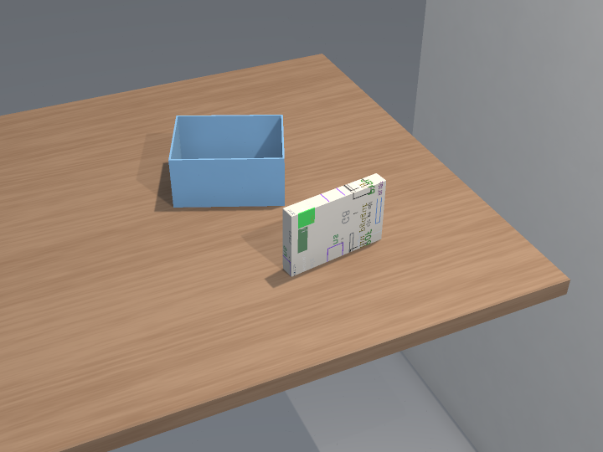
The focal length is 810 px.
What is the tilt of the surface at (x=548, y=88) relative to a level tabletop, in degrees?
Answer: 90
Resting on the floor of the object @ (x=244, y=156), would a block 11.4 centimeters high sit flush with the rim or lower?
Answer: No.
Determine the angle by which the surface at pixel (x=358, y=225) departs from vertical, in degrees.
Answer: 0
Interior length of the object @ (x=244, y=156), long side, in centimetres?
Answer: 16.0
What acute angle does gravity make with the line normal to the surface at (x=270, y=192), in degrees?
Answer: 90
